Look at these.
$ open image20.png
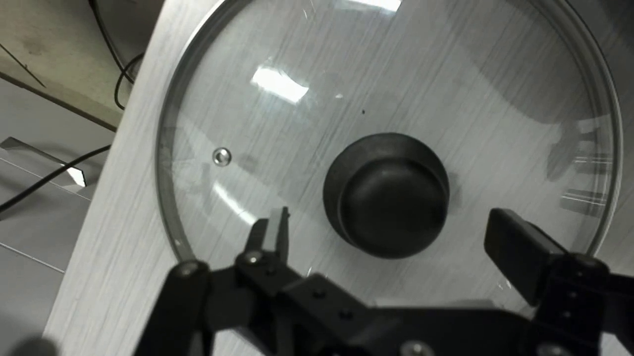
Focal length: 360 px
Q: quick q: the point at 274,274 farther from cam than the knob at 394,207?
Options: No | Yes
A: No
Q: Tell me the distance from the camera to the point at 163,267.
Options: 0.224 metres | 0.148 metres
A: 0.224 metres
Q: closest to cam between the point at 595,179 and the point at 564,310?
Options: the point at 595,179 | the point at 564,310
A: the point at 564,310
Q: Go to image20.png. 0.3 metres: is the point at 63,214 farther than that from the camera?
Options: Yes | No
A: Yes
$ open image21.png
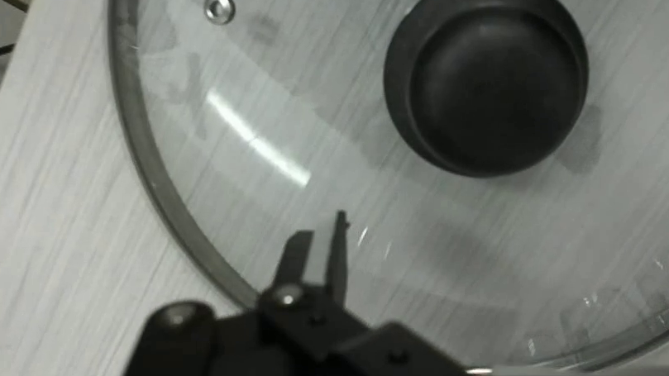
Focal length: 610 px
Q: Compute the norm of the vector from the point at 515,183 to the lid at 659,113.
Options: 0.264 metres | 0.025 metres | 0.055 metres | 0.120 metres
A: 0.055 metres
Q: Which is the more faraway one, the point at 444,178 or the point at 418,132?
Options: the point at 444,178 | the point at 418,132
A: the point at 444,178
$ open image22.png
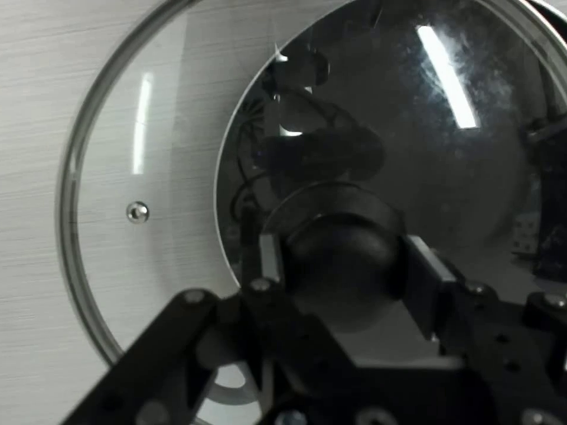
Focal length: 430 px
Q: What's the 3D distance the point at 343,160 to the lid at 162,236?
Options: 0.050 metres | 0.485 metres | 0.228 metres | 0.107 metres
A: 0.228 metres
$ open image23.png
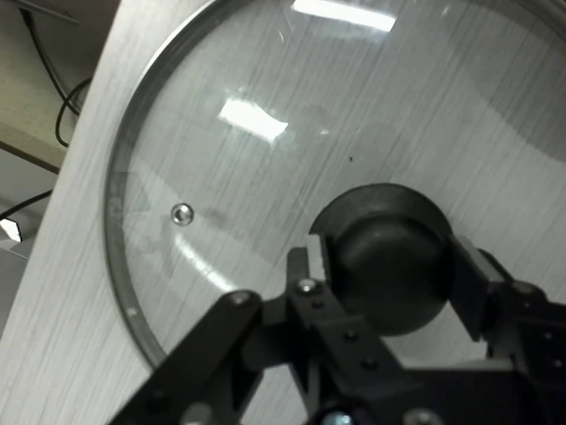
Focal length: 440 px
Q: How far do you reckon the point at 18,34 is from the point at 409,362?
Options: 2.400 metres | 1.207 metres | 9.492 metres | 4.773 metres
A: 1.207 metres
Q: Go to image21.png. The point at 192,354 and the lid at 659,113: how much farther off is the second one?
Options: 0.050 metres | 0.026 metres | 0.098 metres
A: 0.098 metres
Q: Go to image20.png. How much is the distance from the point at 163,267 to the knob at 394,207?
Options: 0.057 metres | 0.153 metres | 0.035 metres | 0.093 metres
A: 0.153 metres
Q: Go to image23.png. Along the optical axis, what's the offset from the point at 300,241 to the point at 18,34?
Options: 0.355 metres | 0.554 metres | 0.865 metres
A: 0.865 metres
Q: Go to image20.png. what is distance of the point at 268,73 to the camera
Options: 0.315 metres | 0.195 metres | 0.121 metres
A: 0.195 metres
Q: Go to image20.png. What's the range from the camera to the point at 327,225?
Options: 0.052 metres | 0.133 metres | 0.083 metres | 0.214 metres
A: 0.214 metres
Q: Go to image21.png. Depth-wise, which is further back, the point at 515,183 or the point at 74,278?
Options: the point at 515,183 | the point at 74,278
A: the point at 74,278
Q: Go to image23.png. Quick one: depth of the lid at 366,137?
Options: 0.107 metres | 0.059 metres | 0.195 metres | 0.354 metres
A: 0.195 metres
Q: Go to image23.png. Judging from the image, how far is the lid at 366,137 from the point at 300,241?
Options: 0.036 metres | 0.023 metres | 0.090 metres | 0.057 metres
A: 0.057 metres
